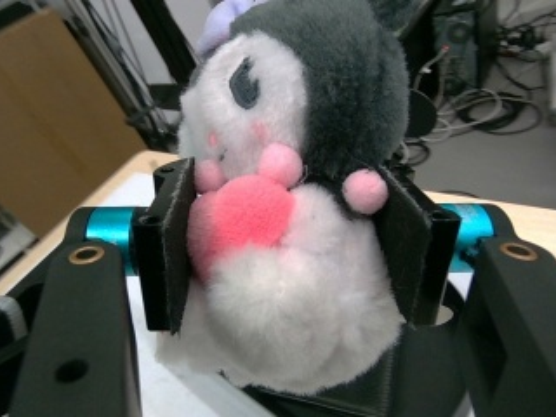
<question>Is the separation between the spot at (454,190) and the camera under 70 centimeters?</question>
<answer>no</answer>
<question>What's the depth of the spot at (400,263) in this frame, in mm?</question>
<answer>92 millimeters</answer>
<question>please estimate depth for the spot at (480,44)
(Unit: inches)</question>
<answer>57.3 inches</answer>
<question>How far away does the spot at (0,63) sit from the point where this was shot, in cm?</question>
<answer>133.2 centimeters</answer>
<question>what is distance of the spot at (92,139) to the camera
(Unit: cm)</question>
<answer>165.7 centimeters</answer>
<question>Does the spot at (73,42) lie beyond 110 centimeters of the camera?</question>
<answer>yes</answer>
